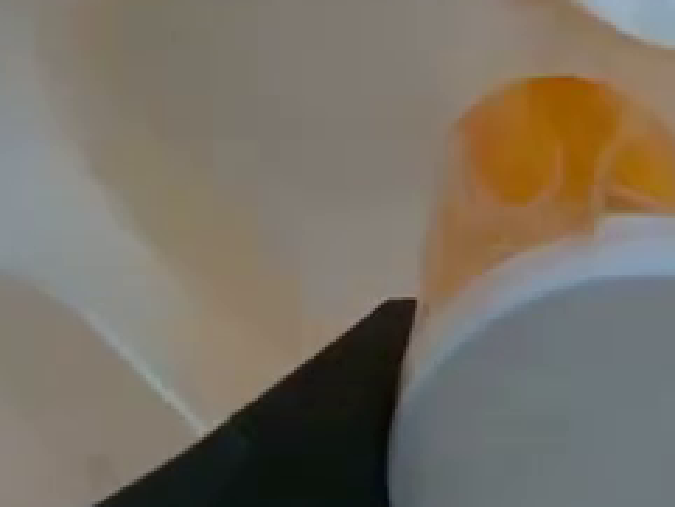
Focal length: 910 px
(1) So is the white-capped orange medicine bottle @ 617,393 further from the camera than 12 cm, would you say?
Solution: no
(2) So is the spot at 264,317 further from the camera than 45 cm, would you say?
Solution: no
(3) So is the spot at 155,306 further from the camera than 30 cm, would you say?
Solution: no
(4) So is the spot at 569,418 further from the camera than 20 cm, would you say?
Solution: no
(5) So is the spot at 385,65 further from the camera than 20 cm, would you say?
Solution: no
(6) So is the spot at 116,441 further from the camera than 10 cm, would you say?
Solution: yes
